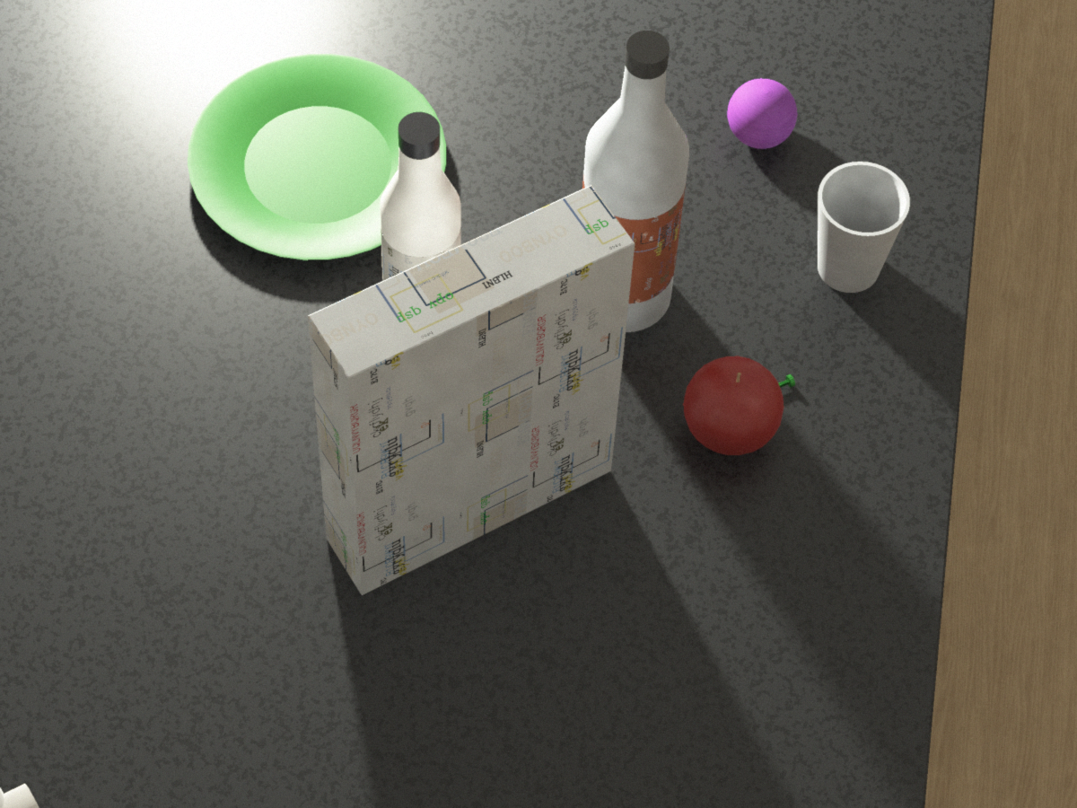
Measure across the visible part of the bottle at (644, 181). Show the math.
True size ≈ 7.5 cm
Edge pixels: (583, 175), (685, 186)
Apparent size = √((685 - 583)² + (186 - 175)²) = 103 px
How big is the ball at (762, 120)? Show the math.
True size ≈ 5.6 cm
Edge pixels: (762, 79), (762, 148)
Apparent size = 148 - 79 = 69 px
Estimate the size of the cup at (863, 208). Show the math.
True size ≈ 10.3 cm
Edge pixels: (863, 162), (863, 289)
Apparent size = 289 - 162 = 127 px
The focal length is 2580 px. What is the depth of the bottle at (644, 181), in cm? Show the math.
Distance from the camera = focal length × true size / apparent size = 2580 × 7.5 / 103 = 187.9 cm
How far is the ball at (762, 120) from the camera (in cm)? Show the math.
Distance from the camera = focal length × true size / apparent size = 2580 × 5.6 / 69 = 209.4 cm
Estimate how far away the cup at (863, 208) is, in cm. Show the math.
Distance from the camera = focal length × true size / apparent size = 2580 × 10.3 / 127 = 209.2 cm
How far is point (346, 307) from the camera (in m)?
1.672
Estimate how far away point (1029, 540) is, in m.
2.818
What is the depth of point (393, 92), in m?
2.128
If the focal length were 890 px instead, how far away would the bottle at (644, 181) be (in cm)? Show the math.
Distance from the camera = focal length × true size / apparent size = 890 × 7.5 / 103 = 64.8 cm
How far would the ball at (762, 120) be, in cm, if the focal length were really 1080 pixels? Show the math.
Distance from the camera = focal length × true size / apparent size = 1080 × 5.6 / 69 = 87.7 cm
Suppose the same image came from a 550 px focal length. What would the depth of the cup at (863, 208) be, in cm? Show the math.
Distance from the camera = focal length × true size / apparent size = 550 × 10.3 / 127 = 44.6 cm
